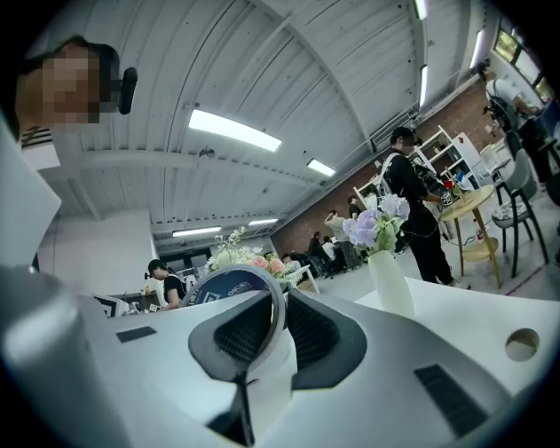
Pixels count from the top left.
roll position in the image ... <227, 288>
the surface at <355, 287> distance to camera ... 7.1 feet
